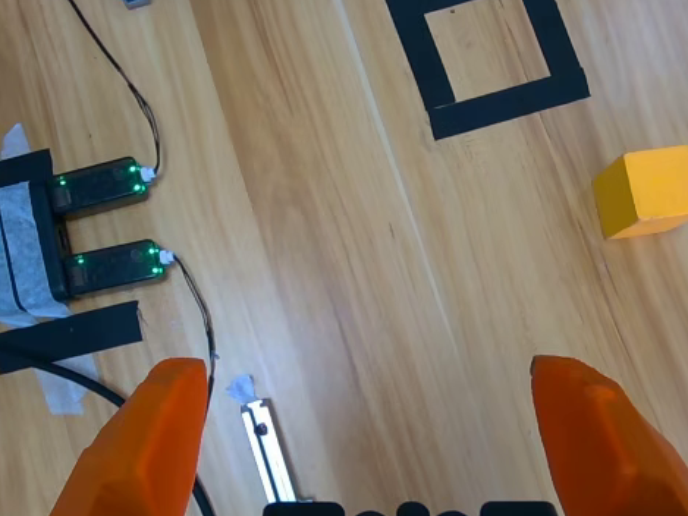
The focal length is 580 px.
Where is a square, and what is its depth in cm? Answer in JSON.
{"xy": [454, 116], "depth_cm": 35.3}
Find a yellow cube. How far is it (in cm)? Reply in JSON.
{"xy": [649, 192], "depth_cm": 30.8}
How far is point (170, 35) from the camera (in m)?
0.356
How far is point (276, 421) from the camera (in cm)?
33.6
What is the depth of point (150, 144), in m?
0.350
